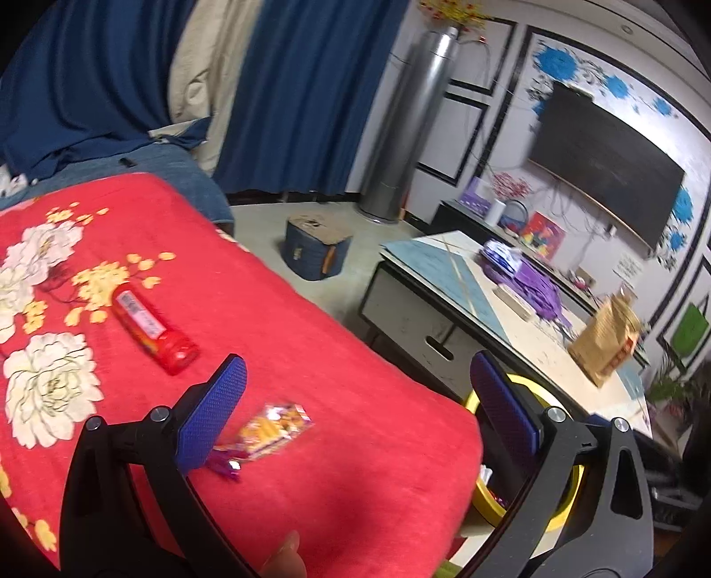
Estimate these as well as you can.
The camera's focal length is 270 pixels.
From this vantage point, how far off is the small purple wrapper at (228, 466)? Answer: Approximately 121 millimetres
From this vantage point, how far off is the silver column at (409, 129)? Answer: Approximately 1915 millimetres
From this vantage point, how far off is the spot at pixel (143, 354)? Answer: Approximately 159 millimetres
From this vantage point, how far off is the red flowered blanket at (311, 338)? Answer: Approximately 236 millimetres
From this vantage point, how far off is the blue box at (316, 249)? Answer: Approximately 1223 millimetres
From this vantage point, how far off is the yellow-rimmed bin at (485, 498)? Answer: Approximately 198 millimetres
